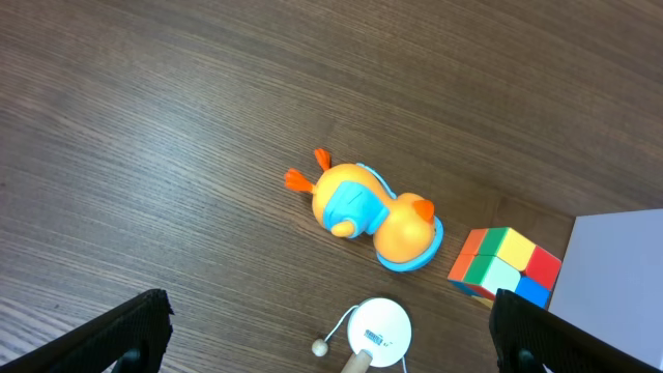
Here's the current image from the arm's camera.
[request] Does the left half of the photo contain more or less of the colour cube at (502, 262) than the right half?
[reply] less
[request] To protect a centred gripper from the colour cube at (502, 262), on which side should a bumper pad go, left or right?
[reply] right
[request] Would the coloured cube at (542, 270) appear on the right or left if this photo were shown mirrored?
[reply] left
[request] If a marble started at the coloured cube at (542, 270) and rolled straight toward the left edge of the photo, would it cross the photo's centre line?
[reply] yes
